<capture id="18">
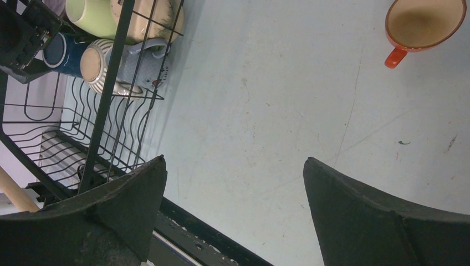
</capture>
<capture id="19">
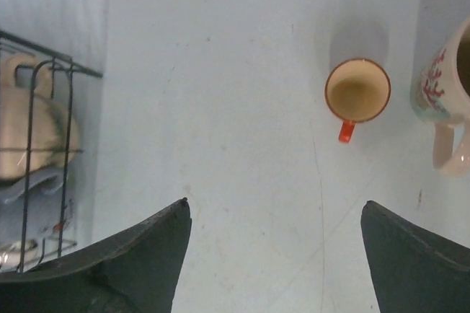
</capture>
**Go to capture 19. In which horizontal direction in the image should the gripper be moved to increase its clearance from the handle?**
left

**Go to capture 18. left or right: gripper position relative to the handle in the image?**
left

